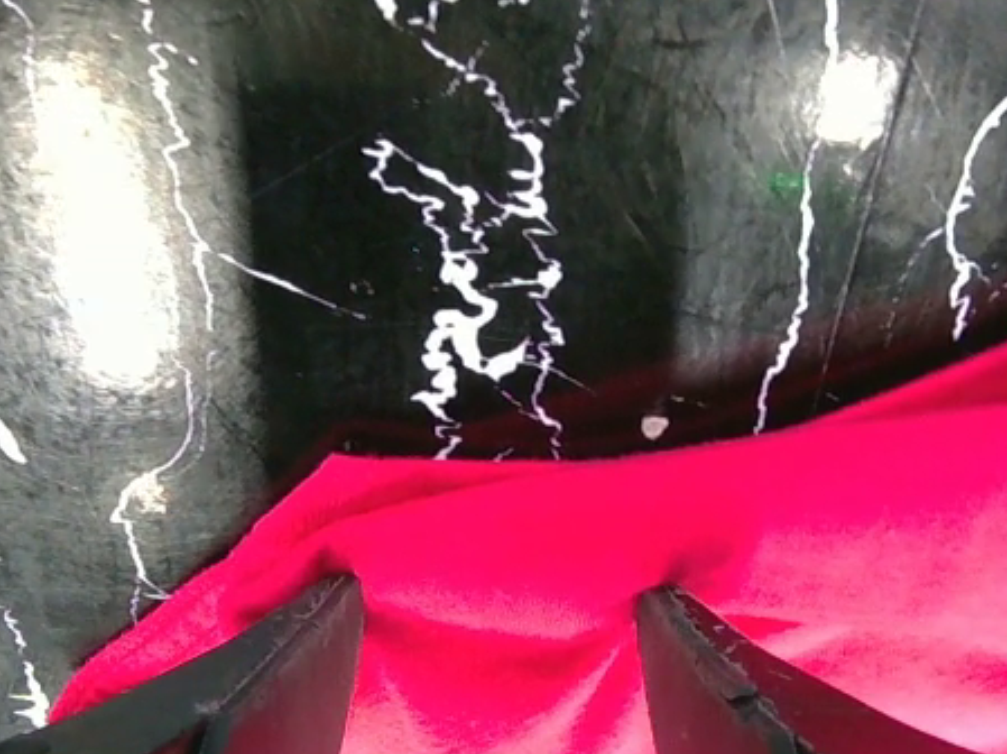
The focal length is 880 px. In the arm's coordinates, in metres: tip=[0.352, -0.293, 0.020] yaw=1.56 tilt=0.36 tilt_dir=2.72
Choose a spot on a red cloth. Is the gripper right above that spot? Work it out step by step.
Red cloth: at (978, 546)
Going straight down, the gripper lands at: (490, 599)
Error right in the picture ≈ 0.077 m
Error up in the picture ≈ 0.015 m
Picture right, in the arm's axes = (cos(yaw), sin(yaw)) = (cos(1.56), sin(1.56)) = (0.011, 1.000)
Picture up, in the arm's axes = (-sin(yaw), cos(yaw)) = (-1.000, 0.011)
Move = error right · picture right + error up · picture up = 0.077 · (0.011, 1.000) + 0.015 · (-1.000, 0.011) = (-0.014, 0.077) m
Target = tip + move = (0.352, -0.293) + (-0.014, 0.077) = (0.338, -0.216) m
Distance to move = √((-0.014)² + 0.077²) = 0.078 m
Lined up (within 0.02 m)? 0.078 ≥ 0.02, so no
